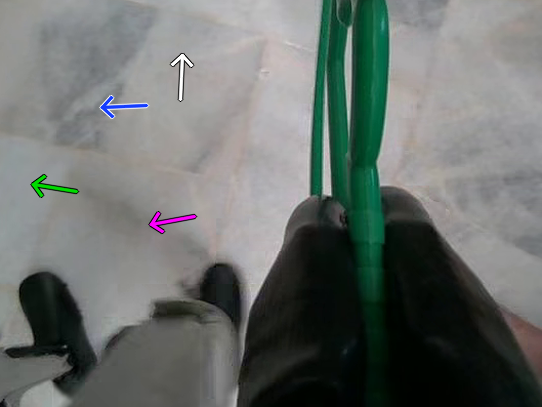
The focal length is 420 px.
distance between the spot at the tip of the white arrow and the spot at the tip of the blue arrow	14.6cm
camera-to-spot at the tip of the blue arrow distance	63.8cm
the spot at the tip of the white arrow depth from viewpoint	64.5cm
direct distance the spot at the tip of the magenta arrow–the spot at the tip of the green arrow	18.4cm
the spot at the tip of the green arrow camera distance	63.1cm
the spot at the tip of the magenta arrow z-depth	64.6cm
